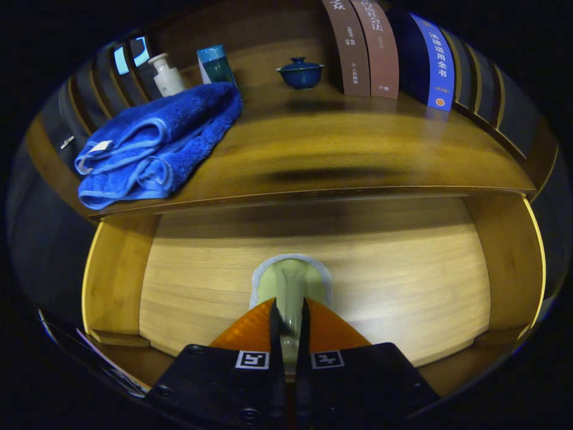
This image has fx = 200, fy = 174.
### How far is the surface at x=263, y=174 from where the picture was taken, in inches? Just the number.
5.2

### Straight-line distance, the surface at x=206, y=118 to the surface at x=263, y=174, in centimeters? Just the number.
9.7

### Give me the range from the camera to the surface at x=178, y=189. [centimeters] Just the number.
13.8

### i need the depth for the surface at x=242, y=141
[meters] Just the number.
0.167

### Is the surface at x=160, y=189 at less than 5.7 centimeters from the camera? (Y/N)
N

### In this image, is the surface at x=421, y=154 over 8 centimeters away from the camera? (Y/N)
Y

